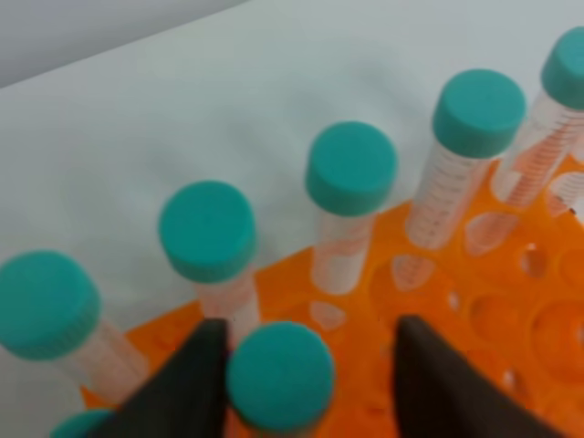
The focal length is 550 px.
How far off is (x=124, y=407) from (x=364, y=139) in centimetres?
11.0

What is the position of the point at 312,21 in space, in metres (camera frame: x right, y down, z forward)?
(0.012, -0.154, 0.427)

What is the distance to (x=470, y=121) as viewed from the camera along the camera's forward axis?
0.540ft

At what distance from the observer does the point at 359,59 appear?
0.407 m

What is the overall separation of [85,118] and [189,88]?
7.2 cm

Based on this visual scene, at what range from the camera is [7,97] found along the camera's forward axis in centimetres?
38.0

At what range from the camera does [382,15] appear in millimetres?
432

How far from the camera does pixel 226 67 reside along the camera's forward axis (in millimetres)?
401

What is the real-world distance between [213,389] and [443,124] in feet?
0.364

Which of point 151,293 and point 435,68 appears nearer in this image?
point 151,293

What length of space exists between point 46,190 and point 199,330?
0.269 m

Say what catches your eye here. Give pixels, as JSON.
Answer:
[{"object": "test tube", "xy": [280, 374]}]

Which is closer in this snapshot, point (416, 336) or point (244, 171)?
point (416, 336)

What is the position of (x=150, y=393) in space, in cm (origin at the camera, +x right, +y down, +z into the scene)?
(-2.4, 2.7, 8.9)

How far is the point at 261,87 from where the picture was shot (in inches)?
15.41

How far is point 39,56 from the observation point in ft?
1.253

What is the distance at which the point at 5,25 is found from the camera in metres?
0.352

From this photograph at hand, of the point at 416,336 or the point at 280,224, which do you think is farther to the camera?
the point at 280,224
